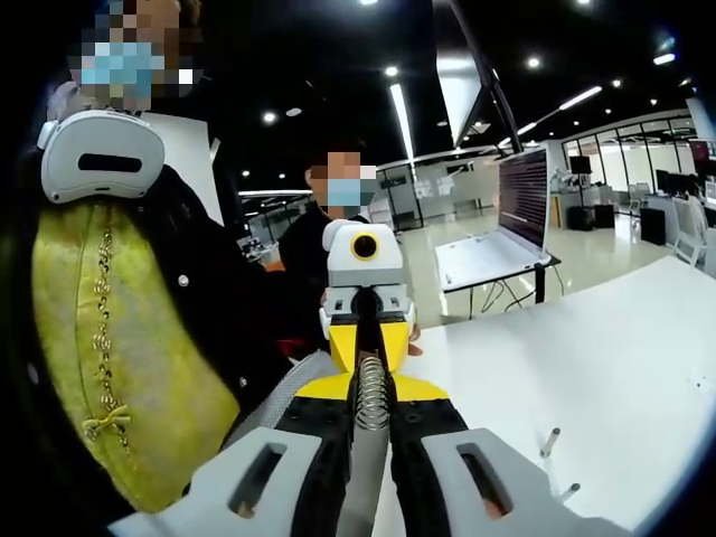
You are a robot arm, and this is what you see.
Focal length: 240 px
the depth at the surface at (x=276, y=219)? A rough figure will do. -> 4.6 metres
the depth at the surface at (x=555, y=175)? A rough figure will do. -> 3.7 metres
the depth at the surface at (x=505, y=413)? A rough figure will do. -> 0.3 metres
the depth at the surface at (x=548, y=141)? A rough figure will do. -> 4.0 metres
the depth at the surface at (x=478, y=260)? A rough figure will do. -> 0.6 metres
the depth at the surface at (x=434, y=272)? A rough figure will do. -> 3.5 metres
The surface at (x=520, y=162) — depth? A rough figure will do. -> 0.5 metres
